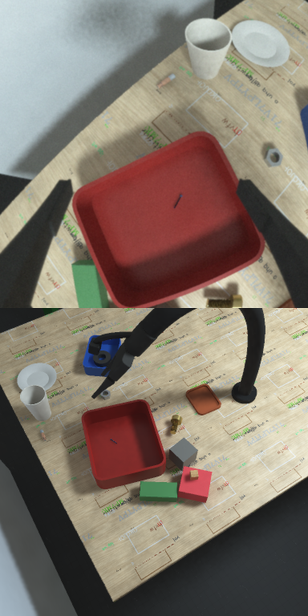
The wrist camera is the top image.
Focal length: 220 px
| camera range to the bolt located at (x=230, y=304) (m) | 0.309 |
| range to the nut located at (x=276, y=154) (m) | 0.371 |
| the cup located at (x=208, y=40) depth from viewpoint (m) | 0.389 |
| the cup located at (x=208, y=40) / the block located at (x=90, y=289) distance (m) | 0.533 |
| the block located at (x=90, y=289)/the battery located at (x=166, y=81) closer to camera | block |
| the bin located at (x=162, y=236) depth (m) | 0.377 |
